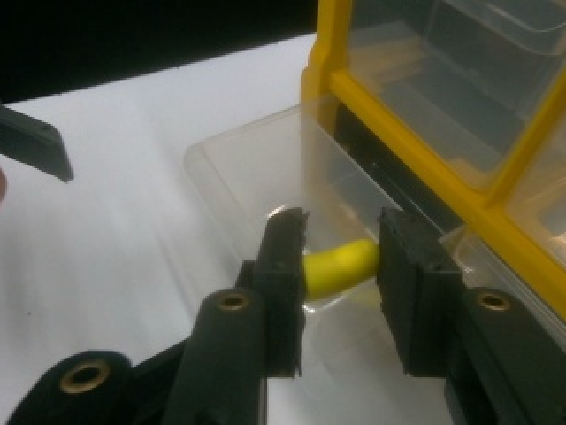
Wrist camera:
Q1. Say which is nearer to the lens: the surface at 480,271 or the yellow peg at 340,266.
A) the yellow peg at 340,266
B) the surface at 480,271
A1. A) the yellow peg at 340,266

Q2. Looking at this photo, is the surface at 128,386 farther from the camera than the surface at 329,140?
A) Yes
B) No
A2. B) No

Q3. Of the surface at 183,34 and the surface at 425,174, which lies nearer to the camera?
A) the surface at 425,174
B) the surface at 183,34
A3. A) the surface at 425,174

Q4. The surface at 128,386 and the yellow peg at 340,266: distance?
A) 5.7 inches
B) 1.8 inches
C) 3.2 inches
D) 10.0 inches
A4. B) 1.8 inches

